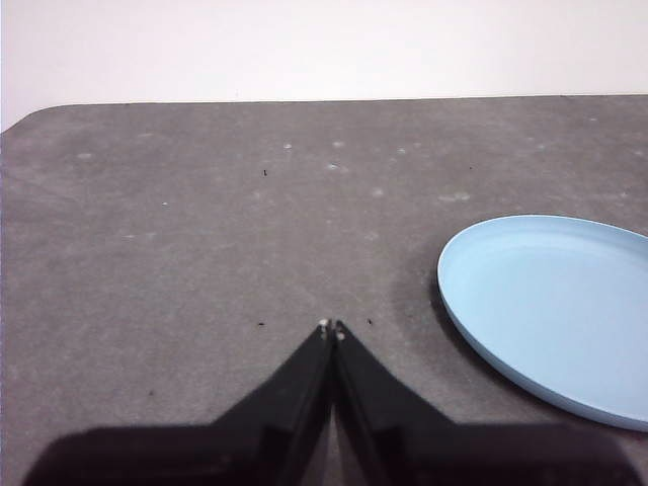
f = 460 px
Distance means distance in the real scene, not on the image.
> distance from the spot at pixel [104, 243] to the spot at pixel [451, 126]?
47.5 cm
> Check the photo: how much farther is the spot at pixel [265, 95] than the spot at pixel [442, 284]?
41.2 cm
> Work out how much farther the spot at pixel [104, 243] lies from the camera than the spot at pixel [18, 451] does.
15.5 cm
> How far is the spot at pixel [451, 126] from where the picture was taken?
64.8 cm
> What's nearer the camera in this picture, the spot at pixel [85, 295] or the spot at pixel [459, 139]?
the spot at pixel [85, 295]
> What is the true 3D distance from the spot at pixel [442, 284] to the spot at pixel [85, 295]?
24.8 cm
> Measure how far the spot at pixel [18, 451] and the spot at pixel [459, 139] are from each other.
55.3 cm
